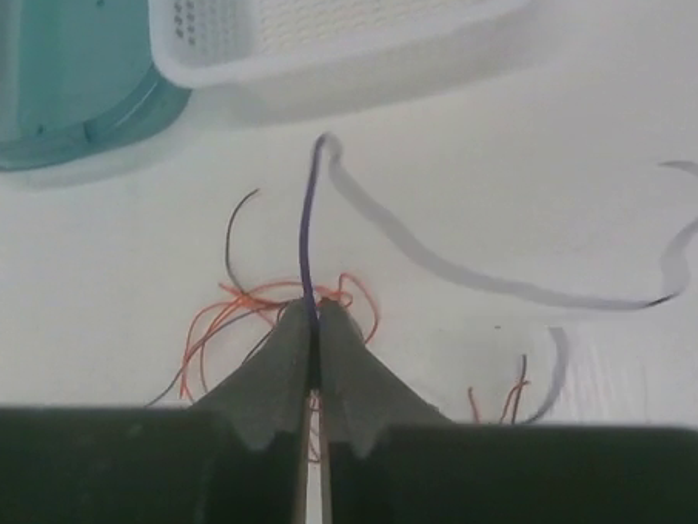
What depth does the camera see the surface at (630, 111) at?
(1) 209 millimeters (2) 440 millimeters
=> 2
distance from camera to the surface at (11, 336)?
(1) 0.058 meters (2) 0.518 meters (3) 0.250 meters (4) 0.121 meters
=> 2
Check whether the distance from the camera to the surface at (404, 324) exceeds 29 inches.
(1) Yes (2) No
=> 2
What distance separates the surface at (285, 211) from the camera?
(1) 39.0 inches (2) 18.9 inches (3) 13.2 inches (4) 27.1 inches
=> 2
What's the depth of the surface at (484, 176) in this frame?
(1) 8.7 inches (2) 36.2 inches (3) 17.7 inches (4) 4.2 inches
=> 3
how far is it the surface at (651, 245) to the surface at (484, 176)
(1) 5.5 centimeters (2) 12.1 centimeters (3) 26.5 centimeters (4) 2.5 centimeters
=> 2
